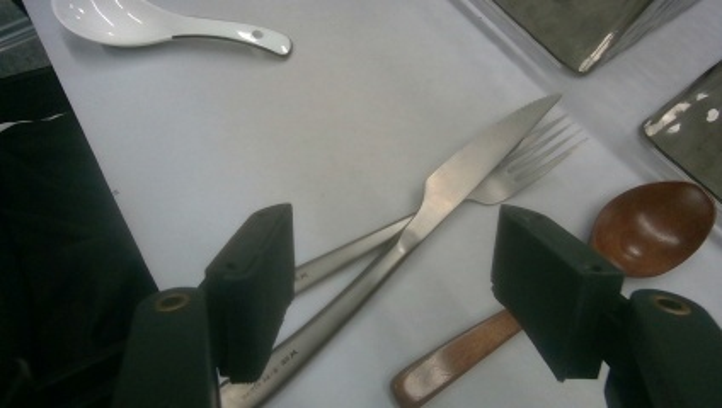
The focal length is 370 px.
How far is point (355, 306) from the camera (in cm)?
17.0
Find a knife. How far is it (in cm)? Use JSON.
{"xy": [462, 172], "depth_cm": 19.1}
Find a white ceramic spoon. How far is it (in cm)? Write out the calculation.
Location: (121, 22)
Edge pixels: (59, 19), (275, 31)
Apparent size = √((275 − 59)² + (31 − 19)²) = 216 px
True size ≈ 12.4 cm
Depth = focal length × true size ÷ apparent size = 370 × 12.4 ÷ 216 = 21.2 cm
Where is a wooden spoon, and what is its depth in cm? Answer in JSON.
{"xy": [653, 225], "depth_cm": 17.9}
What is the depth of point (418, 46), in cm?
23.5
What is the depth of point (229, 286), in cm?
6.8
